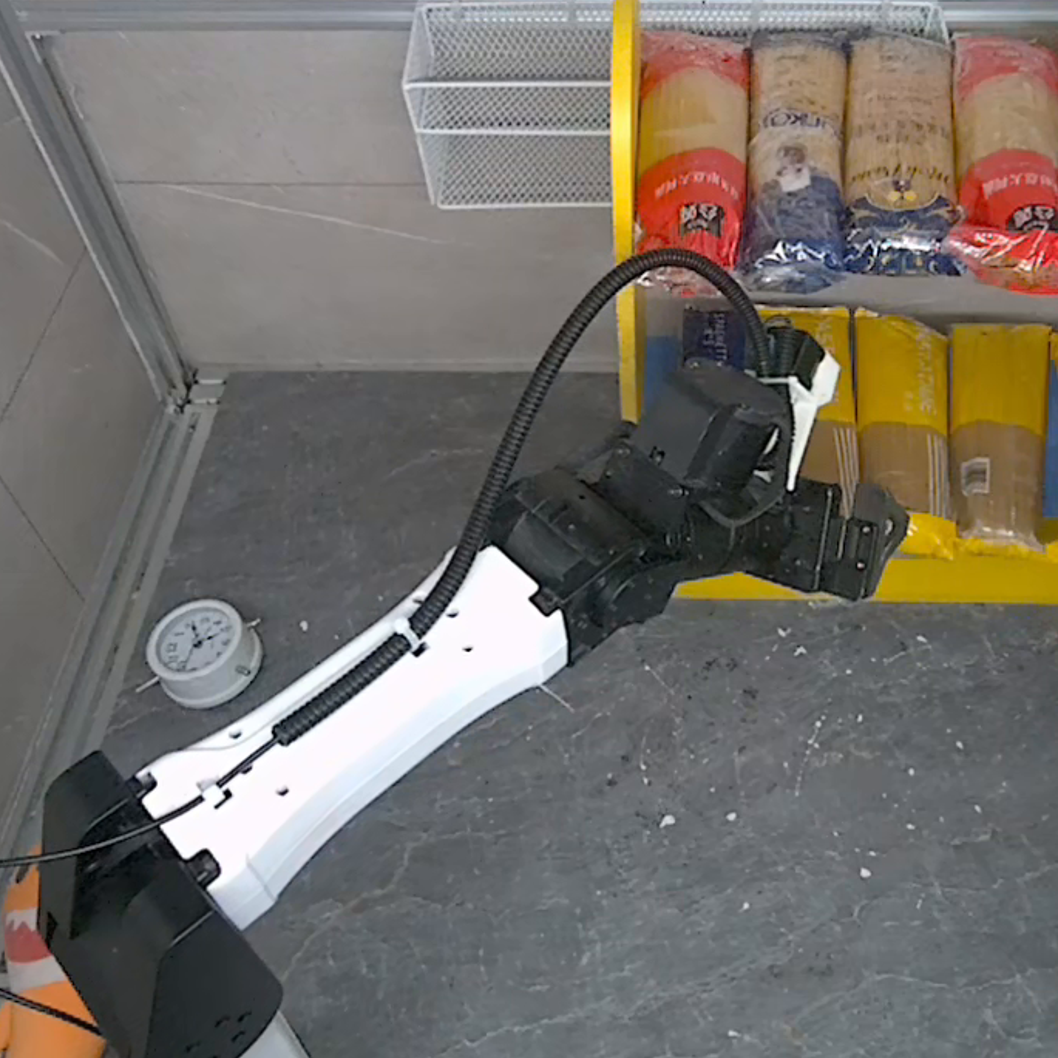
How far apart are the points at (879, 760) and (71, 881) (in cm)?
66.3
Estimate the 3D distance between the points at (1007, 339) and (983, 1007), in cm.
56.1
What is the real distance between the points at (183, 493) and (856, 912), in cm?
76.3
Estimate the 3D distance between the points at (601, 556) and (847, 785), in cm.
50.7
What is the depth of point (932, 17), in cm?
91.9
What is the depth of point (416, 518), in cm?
111.1
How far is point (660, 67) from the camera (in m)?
0.82
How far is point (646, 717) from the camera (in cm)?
97.1
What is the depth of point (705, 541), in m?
0.59
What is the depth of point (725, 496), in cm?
57.4
